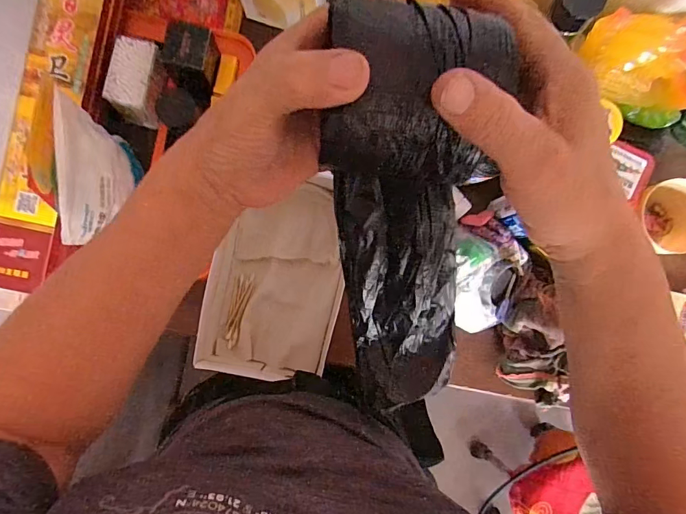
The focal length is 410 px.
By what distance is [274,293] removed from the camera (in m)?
0.594

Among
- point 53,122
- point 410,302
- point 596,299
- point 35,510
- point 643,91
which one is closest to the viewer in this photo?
point 35,510

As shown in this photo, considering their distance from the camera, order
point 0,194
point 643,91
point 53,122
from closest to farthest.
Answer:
point 53,122 → point 0,194 → point 643,91

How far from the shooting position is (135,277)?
254 millimetres

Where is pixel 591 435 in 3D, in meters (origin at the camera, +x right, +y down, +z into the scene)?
(0.176, 0.126, 0.284)

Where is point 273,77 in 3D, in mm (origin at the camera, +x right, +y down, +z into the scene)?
(-33, -85, 201)

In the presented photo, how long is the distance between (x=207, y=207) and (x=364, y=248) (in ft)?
0.387

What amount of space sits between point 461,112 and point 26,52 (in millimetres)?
534

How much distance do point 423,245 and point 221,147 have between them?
160mm

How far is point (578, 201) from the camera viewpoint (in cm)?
21.2

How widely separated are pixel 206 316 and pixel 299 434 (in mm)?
265

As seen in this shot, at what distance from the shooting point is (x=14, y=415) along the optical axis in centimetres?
23.1

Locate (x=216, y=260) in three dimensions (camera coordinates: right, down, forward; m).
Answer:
(-0.161, 0.006, 0.523)

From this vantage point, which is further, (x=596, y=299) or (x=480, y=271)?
(x=480, y=271)

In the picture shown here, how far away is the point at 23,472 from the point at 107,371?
0.222 feet

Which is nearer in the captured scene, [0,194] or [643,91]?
[0,194]

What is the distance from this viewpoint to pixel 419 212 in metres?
0.292

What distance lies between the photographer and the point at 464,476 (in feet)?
4.472

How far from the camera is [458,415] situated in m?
1.402

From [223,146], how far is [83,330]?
0.457ft

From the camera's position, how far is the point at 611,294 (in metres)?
0.236

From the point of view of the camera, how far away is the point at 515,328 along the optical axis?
0.588m

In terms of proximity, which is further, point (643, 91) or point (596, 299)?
point (643, 91)
